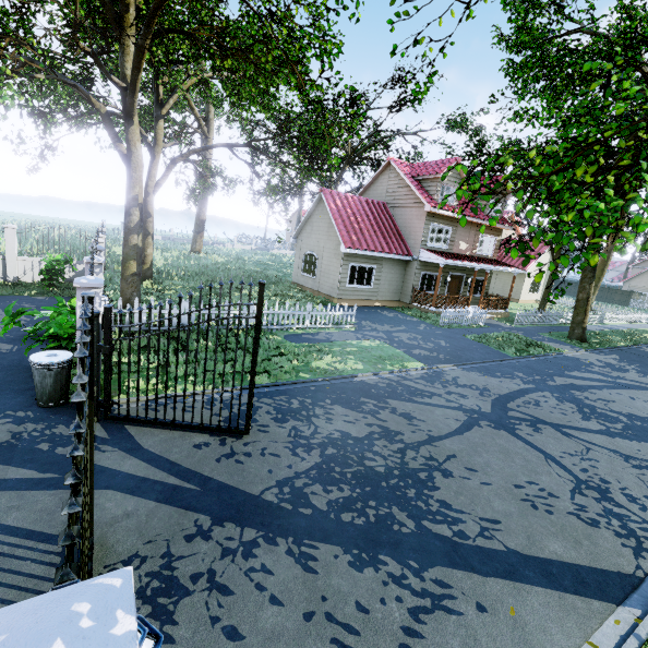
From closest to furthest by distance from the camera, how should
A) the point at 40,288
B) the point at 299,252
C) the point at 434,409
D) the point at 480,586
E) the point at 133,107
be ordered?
1. the point at 480,586
2. the point at 434,409
3. the point at 133,107
4. the point at 40,288
5. the point at 299,252

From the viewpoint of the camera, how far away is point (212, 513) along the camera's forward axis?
4.77 meters

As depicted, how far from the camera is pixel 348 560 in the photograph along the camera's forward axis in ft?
14.4

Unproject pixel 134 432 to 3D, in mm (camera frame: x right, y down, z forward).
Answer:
(-3379, 1926, 6270)

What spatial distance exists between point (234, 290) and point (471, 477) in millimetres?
15463

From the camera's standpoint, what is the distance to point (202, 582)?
387 centimetres

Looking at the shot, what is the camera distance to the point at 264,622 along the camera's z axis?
3.57m

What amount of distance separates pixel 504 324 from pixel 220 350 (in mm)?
18678

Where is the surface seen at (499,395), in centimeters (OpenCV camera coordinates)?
(522, 211, 1051)

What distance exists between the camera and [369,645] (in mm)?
3512

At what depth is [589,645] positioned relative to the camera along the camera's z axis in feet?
12.6

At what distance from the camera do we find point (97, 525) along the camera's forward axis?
435 cm

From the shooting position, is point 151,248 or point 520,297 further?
point 520,297

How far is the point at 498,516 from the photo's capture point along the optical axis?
5.51 m

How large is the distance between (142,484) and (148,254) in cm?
1486

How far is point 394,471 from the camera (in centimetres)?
621

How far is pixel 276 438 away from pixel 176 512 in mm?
2302

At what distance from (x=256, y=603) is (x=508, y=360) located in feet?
45.3

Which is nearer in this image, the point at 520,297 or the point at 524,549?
the point at 524,549

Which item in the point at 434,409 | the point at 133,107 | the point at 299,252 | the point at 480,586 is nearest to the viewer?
the point at 480,586

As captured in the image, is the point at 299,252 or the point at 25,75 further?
the point at 299,252

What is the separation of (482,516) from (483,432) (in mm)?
2936

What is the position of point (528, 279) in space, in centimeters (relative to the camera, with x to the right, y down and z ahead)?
(2096, -459, 3579)
